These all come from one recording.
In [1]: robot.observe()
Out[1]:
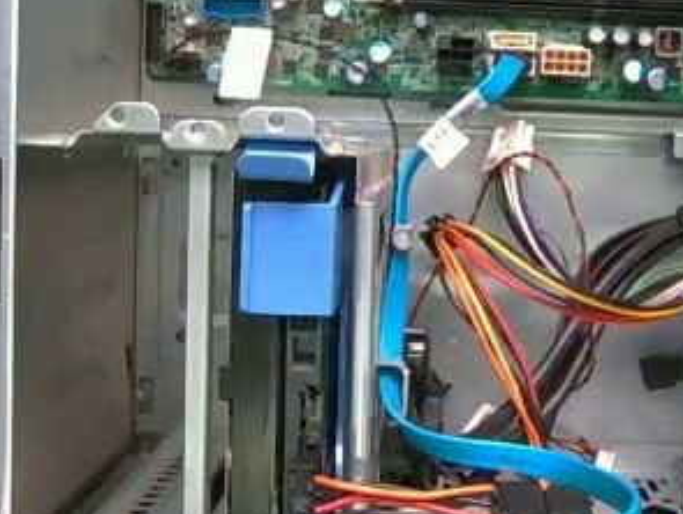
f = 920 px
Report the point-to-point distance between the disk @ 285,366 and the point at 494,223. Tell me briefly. 155mm
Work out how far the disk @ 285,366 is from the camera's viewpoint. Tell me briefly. Approximately 225mm.
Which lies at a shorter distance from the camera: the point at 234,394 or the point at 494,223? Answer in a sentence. It looks like the point at 234,394 is nearer.
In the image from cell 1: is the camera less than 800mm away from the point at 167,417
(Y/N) Y
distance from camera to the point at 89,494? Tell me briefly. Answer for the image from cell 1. Roughly 320mm from the viewpoint.
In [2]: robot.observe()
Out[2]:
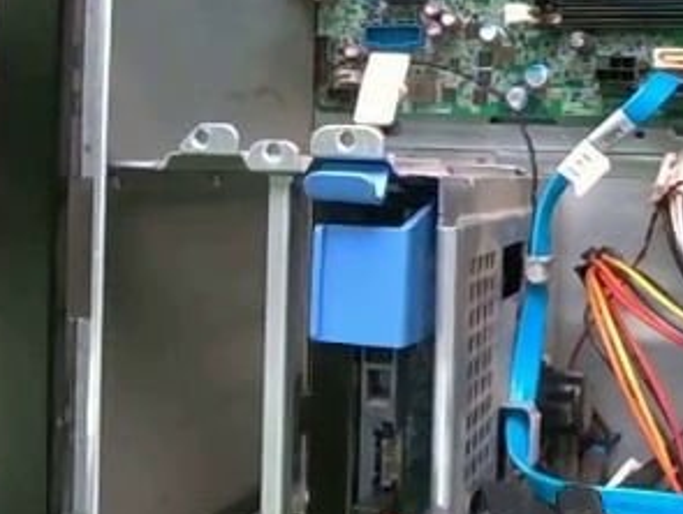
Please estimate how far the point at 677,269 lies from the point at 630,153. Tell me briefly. About 45mm apart.
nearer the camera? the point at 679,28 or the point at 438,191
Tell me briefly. The point at 438,191, it seems.
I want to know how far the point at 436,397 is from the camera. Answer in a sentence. I'd say 209mm.
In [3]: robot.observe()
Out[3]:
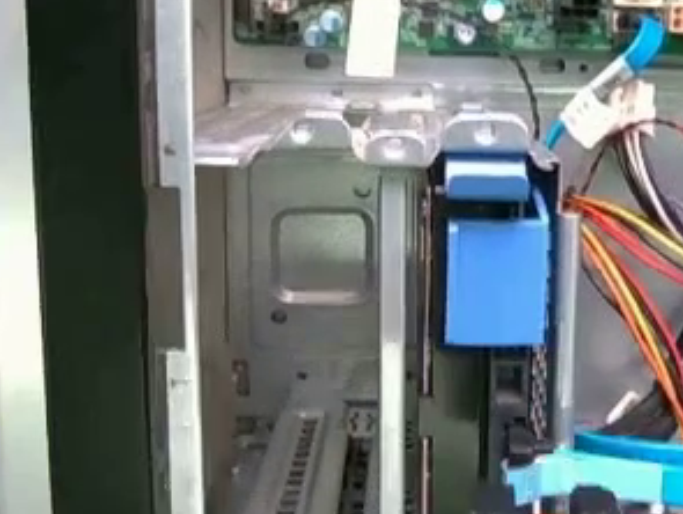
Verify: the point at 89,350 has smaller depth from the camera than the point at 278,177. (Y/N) Y
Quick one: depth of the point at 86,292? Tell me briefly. Roughly 176mm from the viewpoint.
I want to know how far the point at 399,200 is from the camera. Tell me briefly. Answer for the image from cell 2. 206mm, roughly.
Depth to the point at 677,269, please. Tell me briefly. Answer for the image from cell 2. Roughly 313mm from the viewpoint.
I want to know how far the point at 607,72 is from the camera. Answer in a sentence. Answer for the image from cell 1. The point at 607,72 sits about 336mm away.
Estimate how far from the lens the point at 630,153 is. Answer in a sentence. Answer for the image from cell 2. The camera is 319mm from the point at 630,153.
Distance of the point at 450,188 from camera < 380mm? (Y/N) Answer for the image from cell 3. Y
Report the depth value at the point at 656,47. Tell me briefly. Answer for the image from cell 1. Approximately 325mm.
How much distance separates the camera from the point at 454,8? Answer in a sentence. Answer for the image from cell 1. I'd say 336mm.
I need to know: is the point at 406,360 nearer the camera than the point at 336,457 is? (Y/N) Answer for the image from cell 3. Y
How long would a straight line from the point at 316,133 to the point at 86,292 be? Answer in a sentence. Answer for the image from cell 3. I'd say 51mm.
